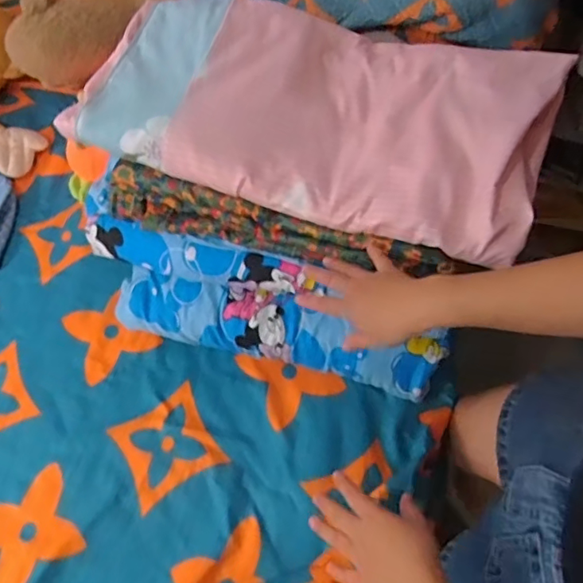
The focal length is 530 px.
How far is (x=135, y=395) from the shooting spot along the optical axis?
0.873 metres

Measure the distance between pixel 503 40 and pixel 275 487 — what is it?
0.743 m

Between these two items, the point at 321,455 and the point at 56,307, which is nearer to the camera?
the point at 321,455

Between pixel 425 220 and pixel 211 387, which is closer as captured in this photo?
pixel 425 220

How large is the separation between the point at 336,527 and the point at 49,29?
0.970m

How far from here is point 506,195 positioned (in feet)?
1.962

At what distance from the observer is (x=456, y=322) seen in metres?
0.488

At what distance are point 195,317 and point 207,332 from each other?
30 millimetres

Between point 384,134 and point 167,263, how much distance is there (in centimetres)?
35.4

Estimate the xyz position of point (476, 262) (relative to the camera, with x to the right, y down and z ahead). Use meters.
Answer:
(0.209, -0.036, 0.609)

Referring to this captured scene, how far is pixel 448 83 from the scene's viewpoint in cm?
65.7

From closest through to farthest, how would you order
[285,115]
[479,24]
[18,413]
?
1. [285,115]
2. [479,24]
3. [18,413]

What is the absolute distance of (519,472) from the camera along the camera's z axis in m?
0.503

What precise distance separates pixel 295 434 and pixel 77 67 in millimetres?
810

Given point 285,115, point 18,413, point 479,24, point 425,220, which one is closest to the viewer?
point 425,220

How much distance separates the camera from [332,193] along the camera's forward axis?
0.640 meters

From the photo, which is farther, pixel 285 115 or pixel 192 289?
pixel 192 289

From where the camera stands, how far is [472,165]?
0.626m

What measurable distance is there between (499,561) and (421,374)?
28.9cm

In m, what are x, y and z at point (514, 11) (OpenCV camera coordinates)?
(0.322, -0.407, 0.738)

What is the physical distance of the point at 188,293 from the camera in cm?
81.8

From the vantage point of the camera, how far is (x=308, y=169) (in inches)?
25.60

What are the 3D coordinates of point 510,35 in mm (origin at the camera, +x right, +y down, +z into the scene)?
(326, -384, 764)
